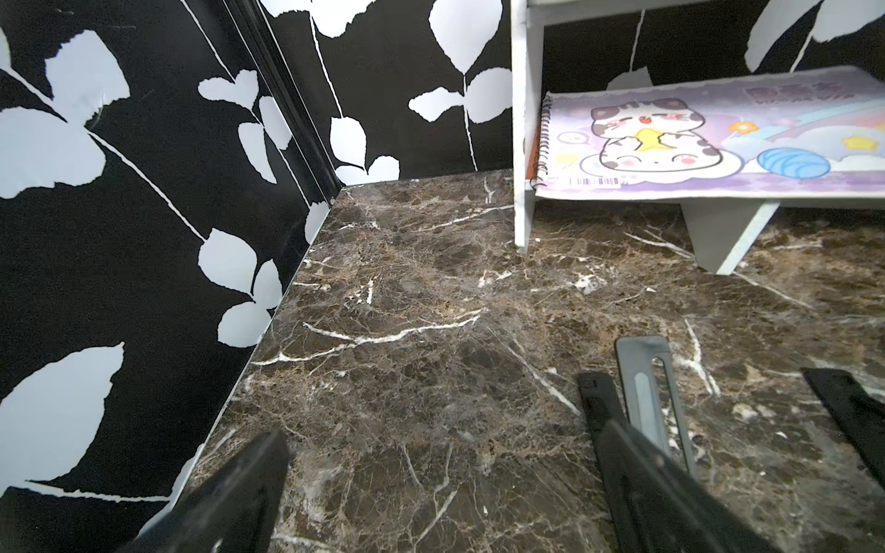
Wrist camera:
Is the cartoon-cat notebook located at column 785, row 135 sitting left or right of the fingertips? right
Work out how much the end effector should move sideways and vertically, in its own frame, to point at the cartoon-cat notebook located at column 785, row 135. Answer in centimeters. right by 28.6, up by 6.5
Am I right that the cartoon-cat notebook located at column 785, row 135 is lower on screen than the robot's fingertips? no
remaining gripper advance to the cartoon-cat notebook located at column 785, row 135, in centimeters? 20.9
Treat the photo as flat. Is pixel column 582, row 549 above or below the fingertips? below
